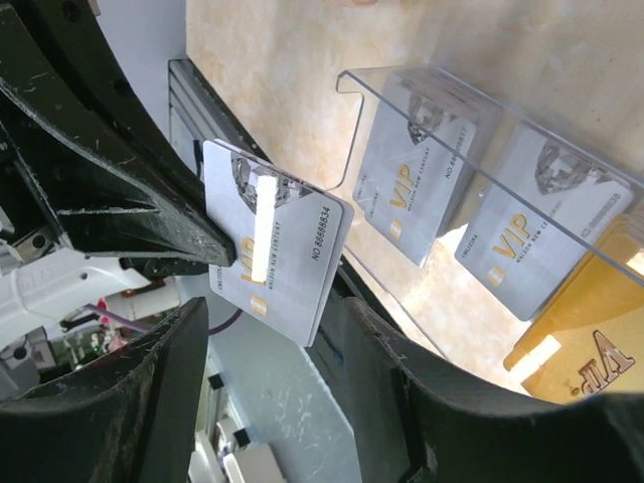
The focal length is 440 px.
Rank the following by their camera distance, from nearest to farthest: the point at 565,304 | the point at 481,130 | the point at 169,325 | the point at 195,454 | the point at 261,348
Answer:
1. the point at 169,325
2. the point at 565,304
3. the point at 481,130
4. the point at 261,348
5. the point at 195,454

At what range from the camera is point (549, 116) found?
0.682 feet

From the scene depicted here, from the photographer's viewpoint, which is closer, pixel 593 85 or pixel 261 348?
pixel 593 85

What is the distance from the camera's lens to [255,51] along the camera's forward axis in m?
0.42

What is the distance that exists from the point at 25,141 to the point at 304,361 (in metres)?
0.40

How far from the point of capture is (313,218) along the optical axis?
14.4 cm

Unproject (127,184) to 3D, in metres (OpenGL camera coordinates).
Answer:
(-0.079, 0.023, -0.170)

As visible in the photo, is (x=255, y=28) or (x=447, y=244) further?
(x=255, y=28)

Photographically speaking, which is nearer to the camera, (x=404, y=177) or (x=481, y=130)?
(x=481, y=130)

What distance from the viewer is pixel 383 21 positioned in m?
0.28

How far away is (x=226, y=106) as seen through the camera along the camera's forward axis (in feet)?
1.67

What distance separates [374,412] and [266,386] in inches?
22.14

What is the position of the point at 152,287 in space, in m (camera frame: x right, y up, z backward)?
(-0.391, -0.106, -0.972)

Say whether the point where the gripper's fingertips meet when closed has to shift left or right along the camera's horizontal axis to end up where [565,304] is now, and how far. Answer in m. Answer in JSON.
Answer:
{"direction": "right", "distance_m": 0.113}

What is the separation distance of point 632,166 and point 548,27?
0.07 m

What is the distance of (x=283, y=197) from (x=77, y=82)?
96 mm

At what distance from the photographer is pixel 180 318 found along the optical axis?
115mm

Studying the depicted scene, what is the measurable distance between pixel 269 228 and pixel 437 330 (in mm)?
192

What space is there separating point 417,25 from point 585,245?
0.15 meters

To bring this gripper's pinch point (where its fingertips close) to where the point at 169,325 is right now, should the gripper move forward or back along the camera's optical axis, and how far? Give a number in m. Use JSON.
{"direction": "back", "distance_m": 0.038}

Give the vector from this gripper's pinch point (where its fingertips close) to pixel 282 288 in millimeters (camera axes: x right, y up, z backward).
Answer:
(0, 3, -27)

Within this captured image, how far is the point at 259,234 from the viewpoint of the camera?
0.533 ft

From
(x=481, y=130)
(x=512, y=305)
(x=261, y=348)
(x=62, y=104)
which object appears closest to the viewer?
(x=62, y=104)

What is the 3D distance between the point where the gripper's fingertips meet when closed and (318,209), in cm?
3.6

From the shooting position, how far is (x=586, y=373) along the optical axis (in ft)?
0.59

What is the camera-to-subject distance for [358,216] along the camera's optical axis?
13.70 inches

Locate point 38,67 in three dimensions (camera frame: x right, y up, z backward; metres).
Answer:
(-0.102, 0.062, -0.147)
